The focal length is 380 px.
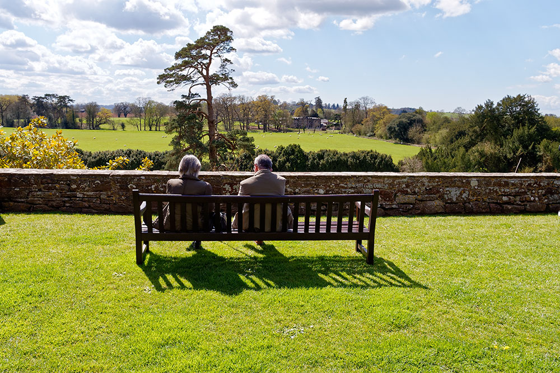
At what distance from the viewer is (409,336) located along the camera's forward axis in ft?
9.57

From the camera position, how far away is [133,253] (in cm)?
454

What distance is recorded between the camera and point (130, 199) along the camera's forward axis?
6527 millimetres

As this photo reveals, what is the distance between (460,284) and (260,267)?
205cm

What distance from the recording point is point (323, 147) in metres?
54.4

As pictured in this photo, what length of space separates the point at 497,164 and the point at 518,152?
169cm

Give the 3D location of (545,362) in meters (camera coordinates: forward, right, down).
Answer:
(2.65, 1.83, 1.21)

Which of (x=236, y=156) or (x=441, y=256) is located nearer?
(x=441, y=256)

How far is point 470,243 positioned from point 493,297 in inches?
67.0

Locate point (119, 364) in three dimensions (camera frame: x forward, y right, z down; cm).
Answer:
(255, -107, 118)

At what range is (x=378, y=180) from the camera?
6758mm

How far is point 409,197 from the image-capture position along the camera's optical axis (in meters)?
6.83

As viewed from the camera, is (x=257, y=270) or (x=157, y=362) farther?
(x=257, y=270)

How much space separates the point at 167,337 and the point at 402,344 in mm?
1728

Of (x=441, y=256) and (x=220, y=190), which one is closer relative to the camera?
(x=441, y=256)

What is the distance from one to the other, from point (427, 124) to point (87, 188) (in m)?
62.9

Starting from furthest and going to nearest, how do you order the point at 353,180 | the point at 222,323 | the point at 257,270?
1. the point at 353,180
2. the point at 257,270
3. the point at 222,323

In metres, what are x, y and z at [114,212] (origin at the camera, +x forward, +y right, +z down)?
(6.53, -2.81, 0.44)

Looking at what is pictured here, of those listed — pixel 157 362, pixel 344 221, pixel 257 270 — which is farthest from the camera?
pixel 344 221

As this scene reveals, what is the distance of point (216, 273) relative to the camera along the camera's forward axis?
4004 mm

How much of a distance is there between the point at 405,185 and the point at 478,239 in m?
1.71

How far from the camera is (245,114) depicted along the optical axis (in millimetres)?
65000

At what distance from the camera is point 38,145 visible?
9.16m
